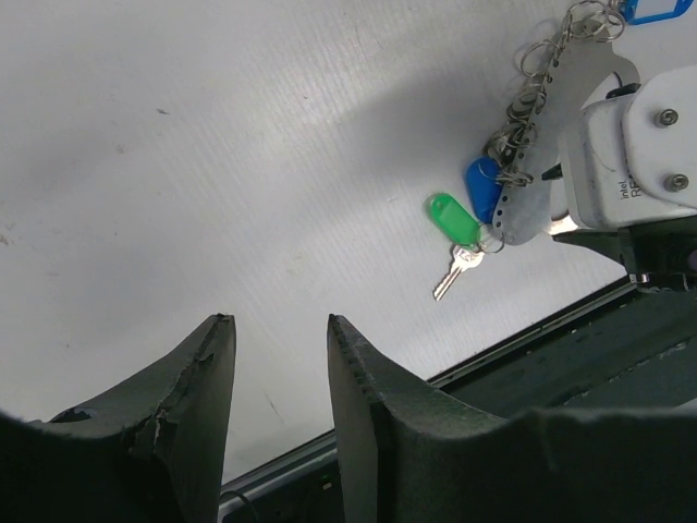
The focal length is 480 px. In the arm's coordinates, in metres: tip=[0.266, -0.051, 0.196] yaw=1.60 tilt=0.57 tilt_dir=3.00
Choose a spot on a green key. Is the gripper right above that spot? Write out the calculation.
Green key: at (456, 222)
Where the gripper would land: (255, 210)
Error right in the image ≈ 0.141 m
Error up in the image ≈ -0.011 m
Image right, in the arm's axes = (cos(yaw), sin(yaw)) = (cos(1.60), sin(1.60)) = (-0.029, 1.000)
Image up, in the arm's axes = (-sin(yaw), cos(yaw)) = (-1.000, -0.029)
Move = error right × image right + error up × image up = 0.141 × (-0.029, 1.000) + (-0.011) × (-1.000, -0.029) = (0.007, 0.141) m
Goal = tip + move = (0.266, -0.051) + (0.007, 0.141) = (0.273, 0.090) m
Length of the move = √(0.007² + 0.141²) = 0.141 m
Lined up (within 0.02 m)? 0.141 ≥ 0.02, so no
